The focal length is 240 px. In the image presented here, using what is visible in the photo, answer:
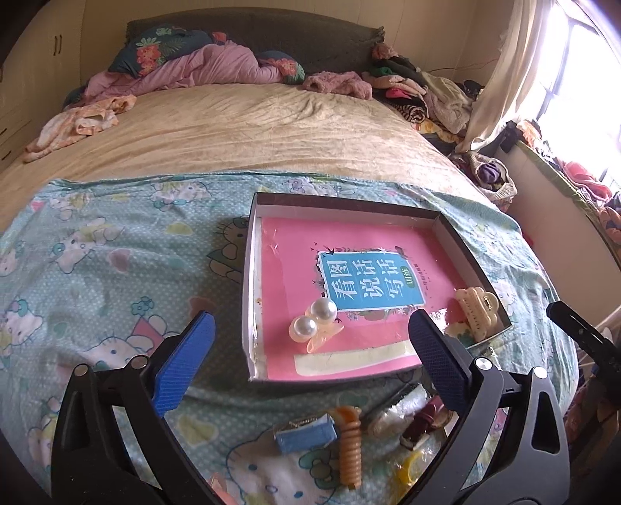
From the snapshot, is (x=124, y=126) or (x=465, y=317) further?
(x=124, y=126)

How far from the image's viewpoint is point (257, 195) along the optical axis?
293mm

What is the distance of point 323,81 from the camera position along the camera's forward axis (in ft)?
3.697

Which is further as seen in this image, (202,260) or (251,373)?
(202,260)

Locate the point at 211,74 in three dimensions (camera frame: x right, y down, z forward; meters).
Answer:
(-0.528, -0.927, 0.955)

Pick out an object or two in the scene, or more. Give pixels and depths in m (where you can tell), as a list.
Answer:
- orange spiral tie [349, 443]
- shallow box [248, 272]: 0.213 m
- pearl hair clip [315, 321]: 0.191 m

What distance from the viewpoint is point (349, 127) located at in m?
0.702

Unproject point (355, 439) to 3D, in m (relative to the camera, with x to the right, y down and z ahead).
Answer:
(0.035, 0.149, 0.139)

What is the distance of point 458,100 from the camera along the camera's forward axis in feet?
4.081

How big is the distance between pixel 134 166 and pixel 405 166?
2.071 feet

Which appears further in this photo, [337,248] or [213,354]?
[337,248]

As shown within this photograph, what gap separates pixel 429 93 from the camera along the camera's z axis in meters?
1.305

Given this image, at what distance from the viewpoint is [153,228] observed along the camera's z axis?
256 millimetres

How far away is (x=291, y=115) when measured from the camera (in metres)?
0.695

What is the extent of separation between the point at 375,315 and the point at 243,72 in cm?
135.6

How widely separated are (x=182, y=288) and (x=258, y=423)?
5.77 inches

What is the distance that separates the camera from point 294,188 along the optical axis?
0.371 metres

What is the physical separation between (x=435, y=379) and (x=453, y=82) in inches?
92.95
